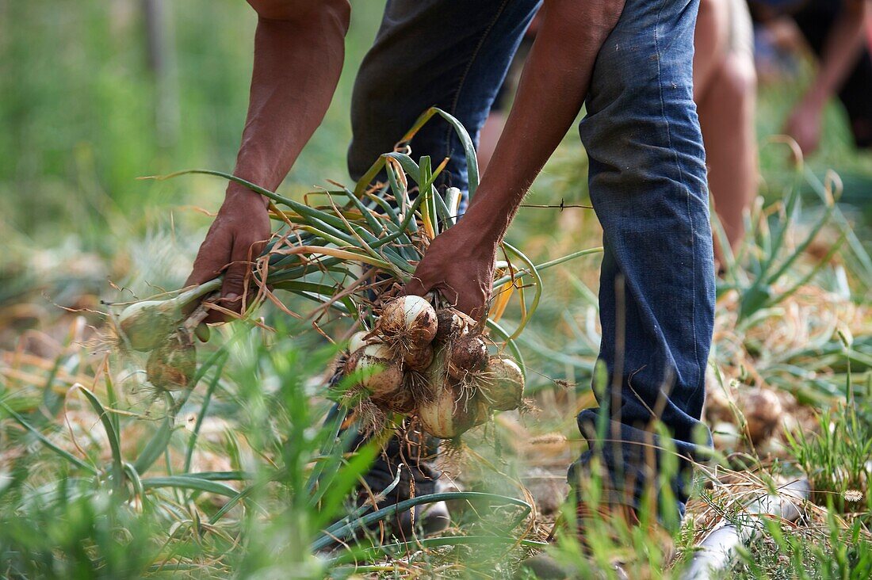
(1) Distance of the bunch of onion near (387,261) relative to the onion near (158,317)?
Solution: About 0.3 m
